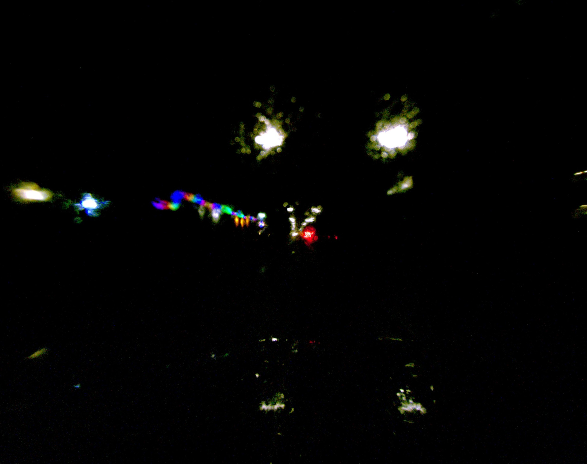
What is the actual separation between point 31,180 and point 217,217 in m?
18.1

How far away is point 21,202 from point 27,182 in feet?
3.12

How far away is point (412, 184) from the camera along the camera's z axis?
131 ft

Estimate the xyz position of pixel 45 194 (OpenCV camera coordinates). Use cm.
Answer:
(-1184, -187, 980)

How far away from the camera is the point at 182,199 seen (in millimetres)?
18844

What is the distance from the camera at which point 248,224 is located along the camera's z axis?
4436 cm

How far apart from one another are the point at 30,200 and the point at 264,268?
10.4 m

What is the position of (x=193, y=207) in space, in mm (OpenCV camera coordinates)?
(-10057, -2711, 20572)

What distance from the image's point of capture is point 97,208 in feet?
84.3

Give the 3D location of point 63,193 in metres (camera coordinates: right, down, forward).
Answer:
(-11.63, -2.07, 10.39)

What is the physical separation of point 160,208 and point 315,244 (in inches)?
736

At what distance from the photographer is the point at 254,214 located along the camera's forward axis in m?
49.0

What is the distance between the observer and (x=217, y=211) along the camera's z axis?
2726 cm

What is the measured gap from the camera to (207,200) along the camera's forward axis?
79.7 feet

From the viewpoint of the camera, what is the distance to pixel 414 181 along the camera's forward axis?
1558 inches

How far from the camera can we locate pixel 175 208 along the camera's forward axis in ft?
60.1
